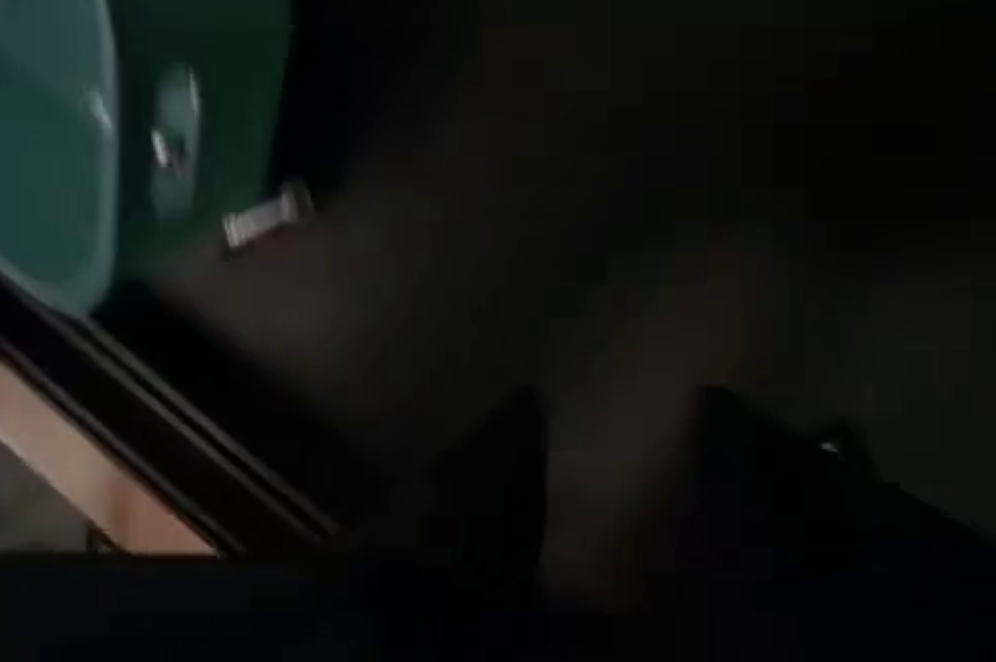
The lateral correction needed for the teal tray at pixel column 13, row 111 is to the left.
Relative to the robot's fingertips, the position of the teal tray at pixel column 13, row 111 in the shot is higher.
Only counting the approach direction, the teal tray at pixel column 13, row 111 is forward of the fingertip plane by 0.132 meters.
